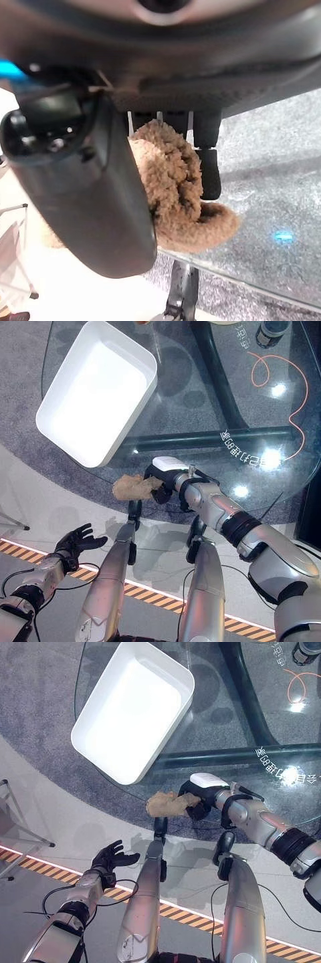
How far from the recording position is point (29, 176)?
1.93 inches

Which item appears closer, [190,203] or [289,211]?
[190,203]

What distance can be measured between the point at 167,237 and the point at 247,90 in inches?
2.38

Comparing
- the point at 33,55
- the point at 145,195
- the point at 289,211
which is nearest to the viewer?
the point at 33,55

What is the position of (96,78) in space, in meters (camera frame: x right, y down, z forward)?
(-0.017, -0.022, 0.054)

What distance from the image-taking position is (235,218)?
8.9 cm

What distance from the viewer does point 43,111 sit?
0.052 m

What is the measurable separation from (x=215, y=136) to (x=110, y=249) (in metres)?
0.089

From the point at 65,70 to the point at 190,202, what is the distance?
6.4 cm

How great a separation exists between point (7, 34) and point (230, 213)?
0.095m

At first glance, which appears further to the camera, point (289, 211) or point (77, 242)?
point (289, 211)

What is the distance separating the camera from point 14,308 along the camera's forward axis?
0.885 metres

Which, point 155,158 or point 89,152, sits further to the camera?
point 155,158

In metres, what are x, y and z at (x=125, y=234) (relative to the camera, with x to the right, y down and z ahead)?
(-0.012, 0.025, 0.067)

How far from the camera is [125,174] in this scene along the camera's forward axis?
6.0 centimetres

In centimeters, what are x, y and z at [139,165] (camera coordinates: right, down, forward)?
(-0.9, 0.2, 8.4)

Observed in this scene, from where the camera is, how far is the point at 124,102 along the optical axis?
2.93 inches

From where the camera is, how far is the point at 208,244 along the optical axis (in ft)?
0.270

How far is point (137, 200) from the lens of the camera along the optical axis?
0.066 meters

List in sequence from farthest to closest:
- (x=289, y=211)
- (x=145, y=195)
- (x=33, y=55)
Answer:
(x=289, y=211) > (x=145, y=195) > (x=33, y=55)

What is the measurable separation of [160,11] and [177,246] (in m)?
0.077

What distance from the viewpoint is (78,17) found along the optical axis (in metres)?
0.041

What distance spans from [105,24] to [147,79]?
0.017 metres
